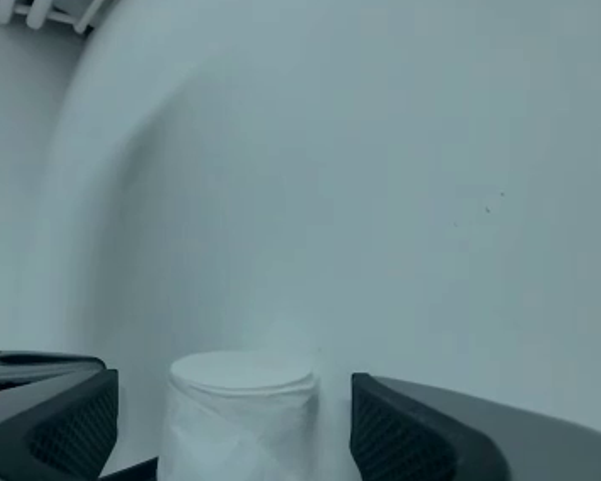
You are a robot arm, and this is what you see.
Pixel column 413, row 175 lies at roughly 123 millimetres from the camera.
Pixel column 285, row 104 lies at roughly 165 millimetres from the camera.
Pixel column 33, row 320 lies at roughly 409 millimetres from the camera.
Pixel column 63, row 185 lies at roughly 426 millimetres from the camera.
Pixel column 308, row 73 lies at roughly 160 millimetres from the camera.
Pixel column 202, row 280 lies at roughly 172 millimetres from the camera.
